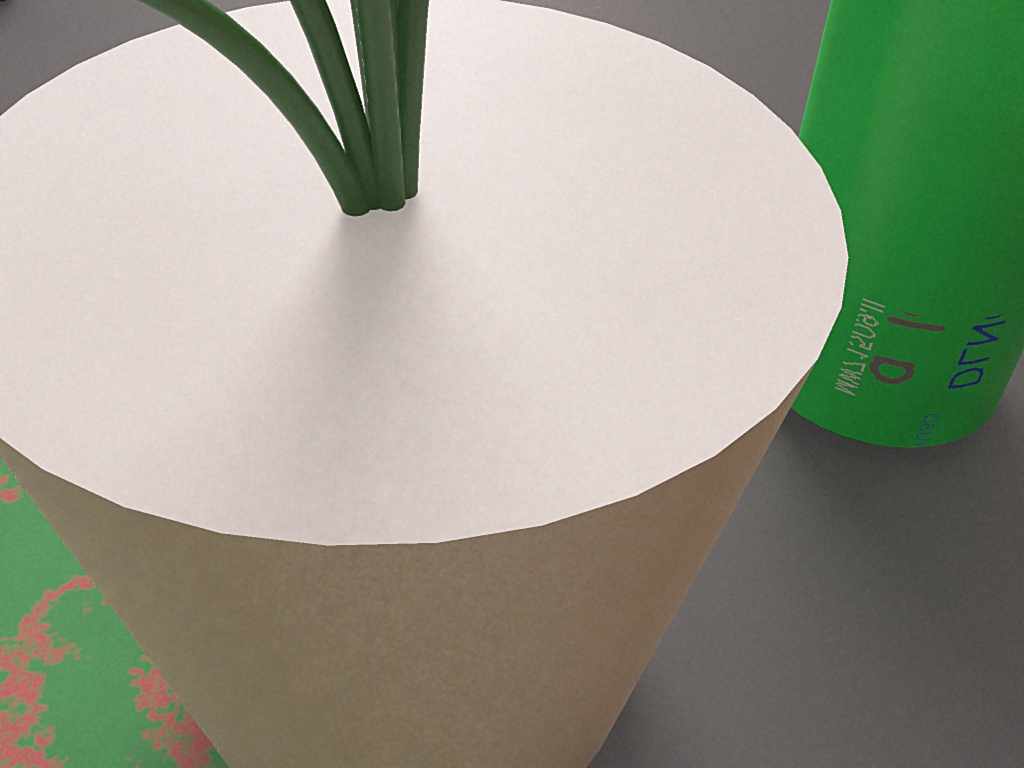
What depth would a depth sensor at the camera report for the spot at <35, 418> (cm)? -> 12.7 cm
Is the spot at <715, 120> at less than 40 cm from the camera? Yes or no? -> yes
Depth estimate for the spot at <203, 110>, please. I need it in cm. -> 17.5 cm
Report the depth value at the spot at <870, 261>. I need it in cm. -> 24.8 cm
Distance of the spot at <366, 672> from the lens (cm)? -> 14.2 cm
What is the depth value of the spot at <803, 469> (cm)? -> 28.1 cm
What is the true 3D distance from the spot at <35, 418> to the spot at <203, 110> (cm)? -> 6.7 cm
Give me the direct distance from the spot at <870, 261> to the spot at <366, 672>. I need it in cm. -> 15.7 cm
